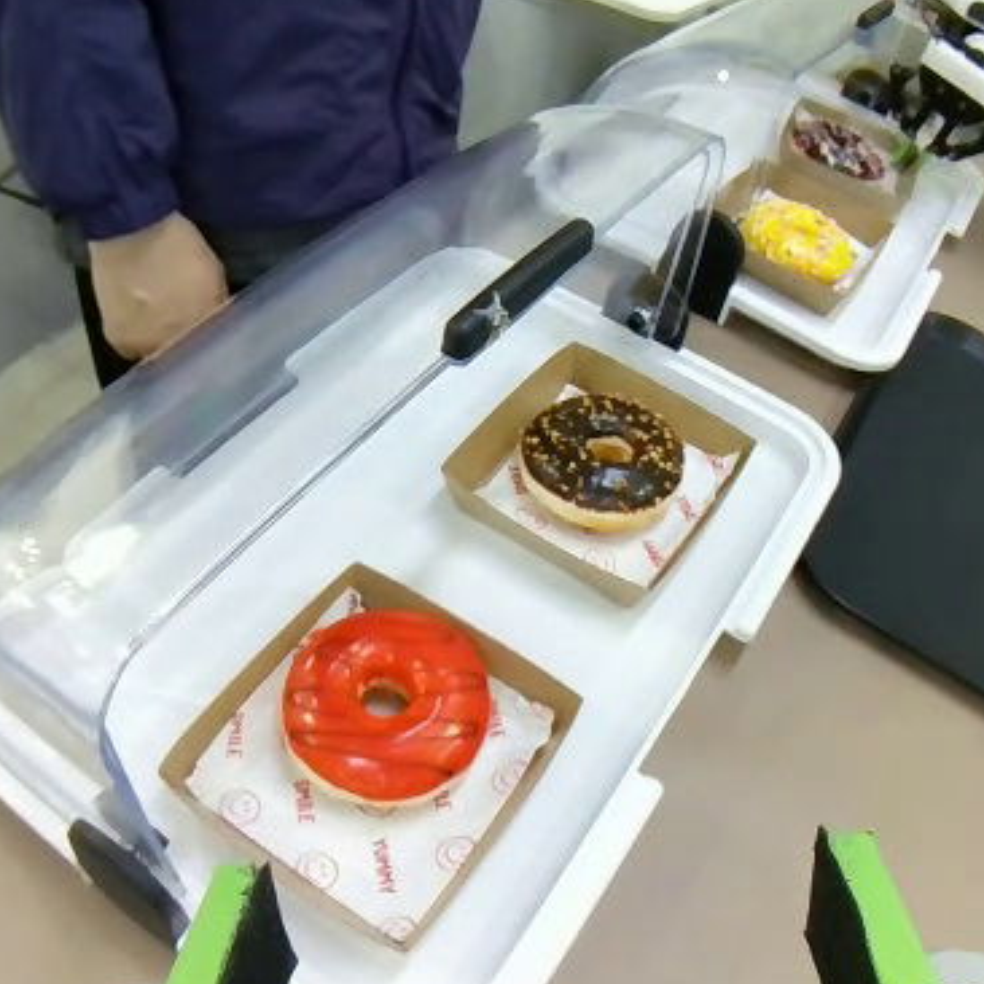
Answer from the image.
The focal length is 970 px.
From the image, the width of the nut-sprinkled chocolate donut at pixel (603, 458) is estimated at 9.1 cm.
